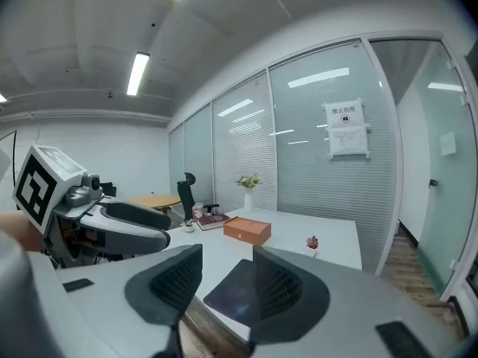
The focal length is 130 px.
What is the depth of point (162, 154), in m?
3.494
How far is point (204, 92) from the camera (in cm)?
213.0
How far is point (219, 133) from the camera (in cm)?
192.2
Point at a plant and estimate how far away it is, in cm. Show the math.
Pixel: (248, 182)
Opposite edges: (236, 183), (259, 180)
Apparent span = sqrt((259 - 236)^2 + (183 - 180)^2) = 23 px
True span ≈ 21.4 cm
Distance from the camera = focal length * true span / apparent span = 130 * 21.4 / 23 = 121.0 cm
